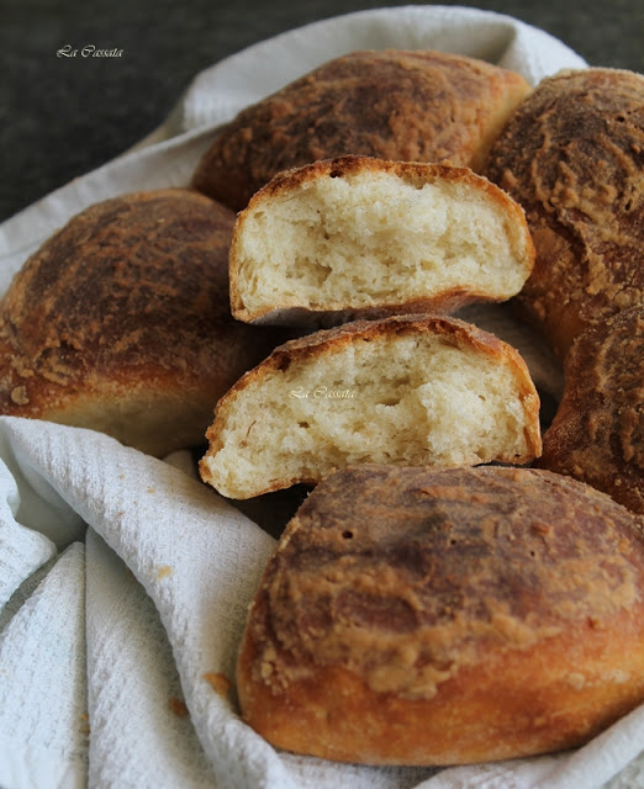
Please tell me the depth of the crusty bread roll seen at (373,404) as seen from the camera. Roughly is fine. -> 353 millimetres
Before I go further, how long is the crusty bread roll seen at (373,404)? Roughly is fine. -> 90 millimetres
